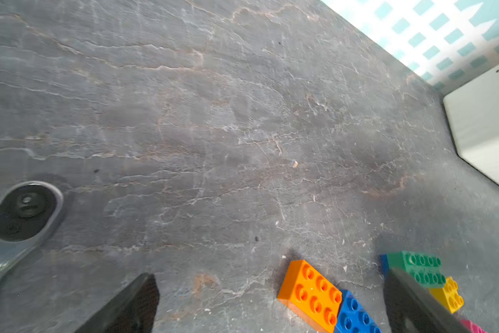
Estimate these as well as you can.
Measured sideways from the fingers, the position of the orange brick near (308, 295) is 1.3 inches right.
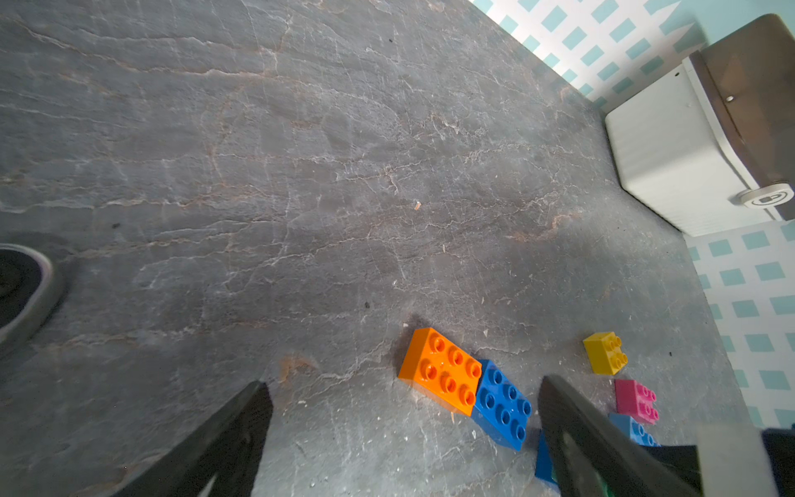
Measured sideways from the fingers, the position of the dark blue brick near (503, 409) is 2.7 inches right.
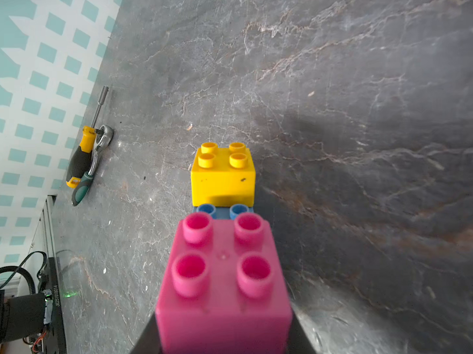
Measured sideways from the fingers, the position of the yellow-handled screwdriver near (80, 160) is 9.7 inches left.
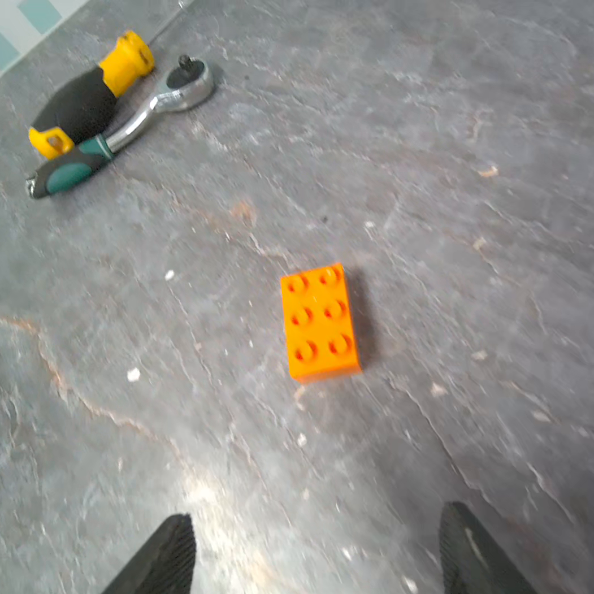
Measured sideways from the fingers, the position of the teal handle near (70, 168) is 6.6 inches left.
